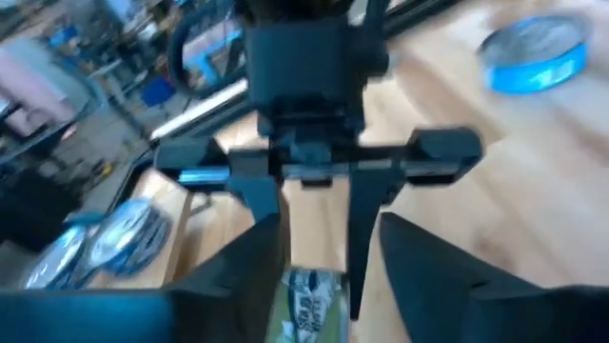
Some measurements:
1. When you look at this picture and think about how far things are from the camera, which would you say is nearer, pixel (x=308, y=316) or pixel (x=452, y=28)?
pixel (x=308, y=316)
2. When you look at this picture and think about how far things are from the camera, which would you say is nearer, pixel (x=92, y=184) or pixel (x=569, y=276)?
pixel (x=569, y=276)
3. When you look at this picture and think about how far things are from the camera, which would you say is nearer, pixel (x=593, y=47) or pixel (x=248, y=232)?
pixel (x=248, y=232)
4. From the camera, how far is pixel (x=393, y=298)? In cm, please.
22.5
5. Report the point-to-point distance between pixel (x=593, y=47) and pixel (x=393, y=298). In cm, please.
31.2
